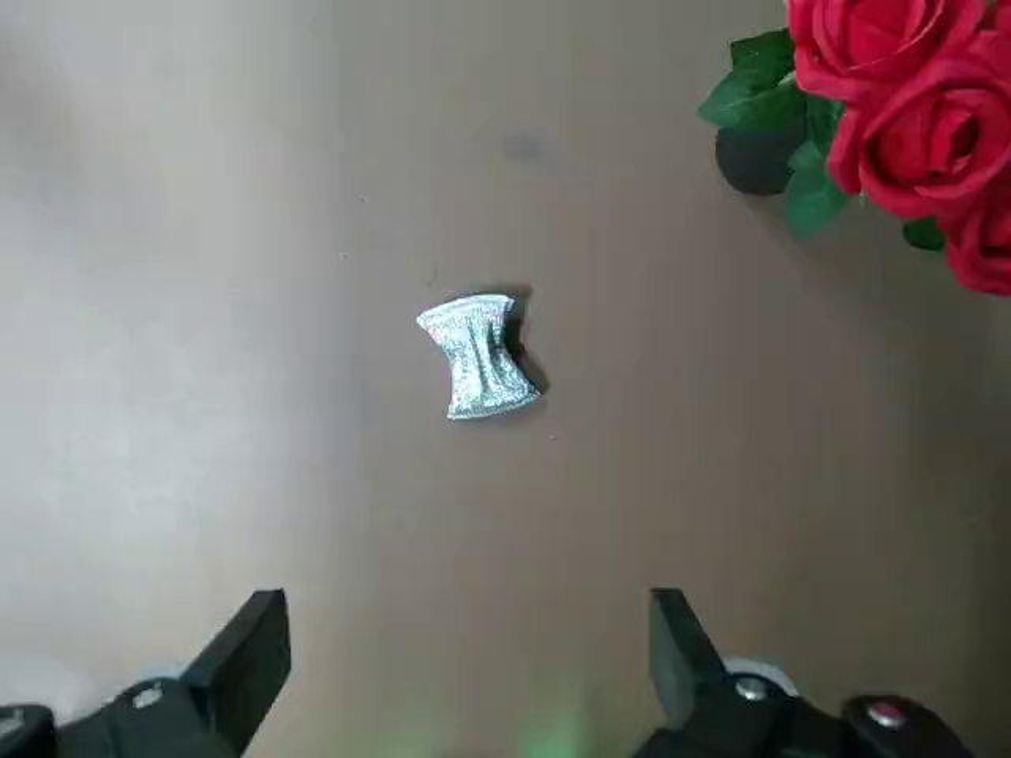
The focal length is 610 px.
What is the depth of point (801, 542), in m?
0.65
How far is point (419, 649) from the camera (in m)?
0.68
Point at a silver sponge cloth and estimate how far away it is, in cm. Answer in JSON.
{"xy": [465, 327], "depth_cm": 59.6}
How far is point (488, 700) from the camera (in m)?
0.69
